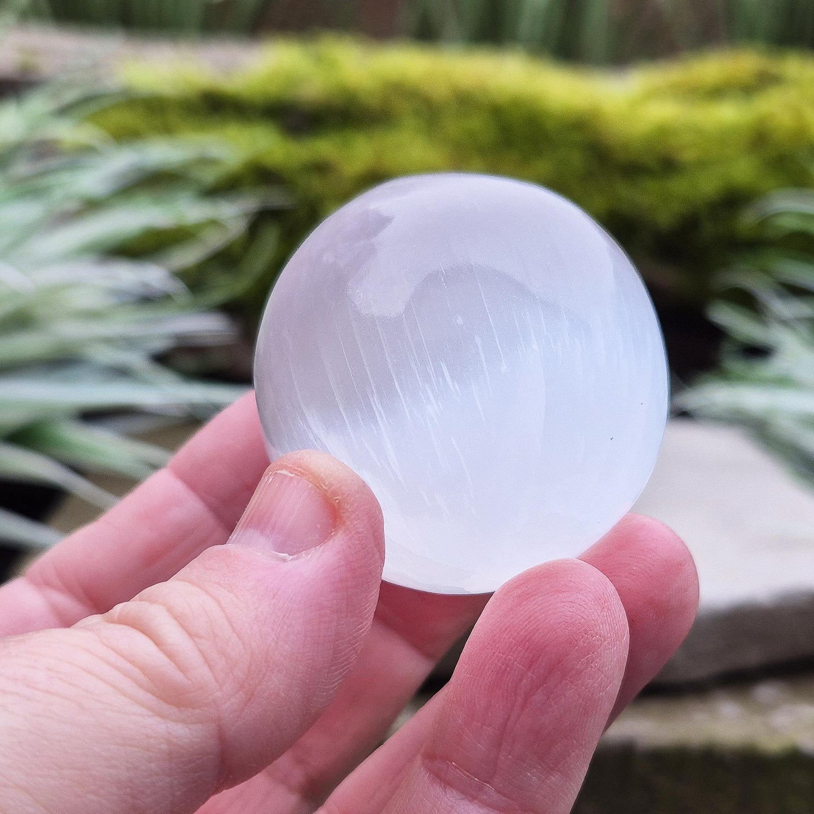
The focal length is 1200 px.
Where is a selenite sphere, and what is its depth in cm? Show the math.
Position in the image: (470, 373)
Opposite edges: (329, 217), (606, 529)
Size in pixels = sqrt((606 - 329)^2 + (529 - 217)^2) = 417 px
True size: about 5.2 cm
Depth = focal length * true size / size in pixels = 1200 * 5.2 / 417 = 15.0 cm
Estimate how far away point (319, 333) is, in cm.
15.0
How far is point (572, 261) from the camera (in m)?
0.152
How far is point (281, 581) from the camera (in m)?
0.137
